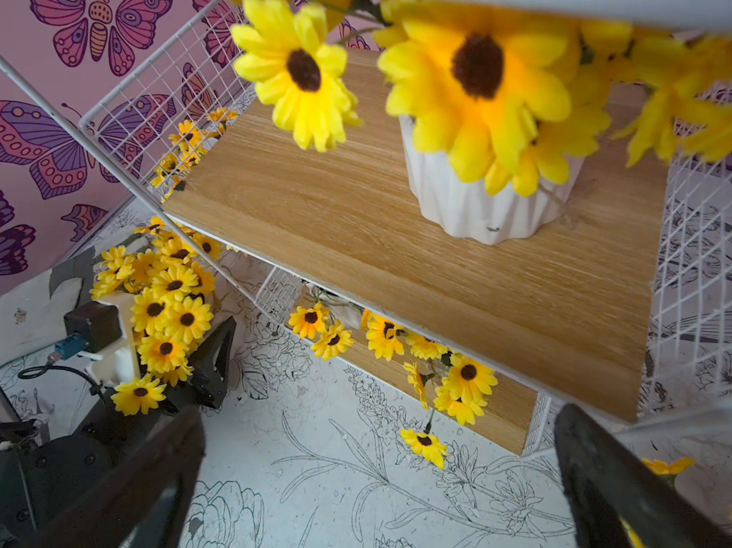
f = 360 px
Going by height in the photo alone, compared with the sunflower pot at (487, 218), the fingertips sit lower.
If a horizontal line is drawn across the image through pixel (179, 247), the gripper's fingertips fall below it.
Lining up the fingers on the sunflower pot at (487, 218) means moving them 52 millimetres right and 13 millimetres up.
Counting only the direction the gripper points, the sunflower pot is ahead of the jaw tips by 94 millimetres.
